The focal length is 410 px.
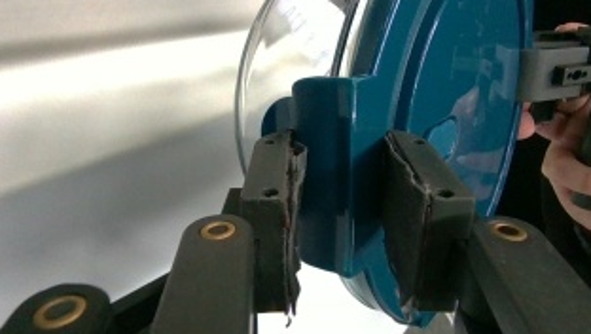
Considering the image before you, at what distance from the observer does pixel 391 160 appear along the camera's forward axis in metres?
0.097

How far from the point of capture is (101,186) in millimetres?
280

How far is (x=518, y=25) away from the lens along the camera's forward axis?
189 mm

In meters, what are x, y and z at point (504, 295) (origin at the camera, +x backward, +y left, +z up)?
(-0.056, -0.029, -0.018)

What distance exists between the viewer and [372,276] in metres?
0.121

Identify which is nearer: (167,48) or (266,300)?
(266,300)

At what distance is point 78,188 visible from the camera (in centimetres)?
27.1

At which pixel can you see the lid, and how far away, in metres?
[444,69], 0.145 metres

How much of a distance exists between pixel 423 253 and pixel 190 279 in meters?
0.043

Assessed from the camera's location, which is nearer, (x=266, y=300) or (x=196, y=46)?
(x=266, y=300)

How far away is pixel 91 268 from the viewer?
0.256m

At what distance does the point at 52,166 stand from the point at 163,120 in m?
0.085

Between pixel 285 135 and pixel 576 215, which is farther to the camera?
pixel 576 215

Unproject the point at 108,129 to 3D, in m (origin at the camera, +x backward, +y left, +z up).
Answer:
(-0.286, 0.129, 0.026)

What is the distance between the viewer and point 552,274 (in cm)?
5.9

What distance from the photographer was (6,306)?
225mm

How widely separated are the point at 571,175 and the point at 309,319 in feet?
0.702
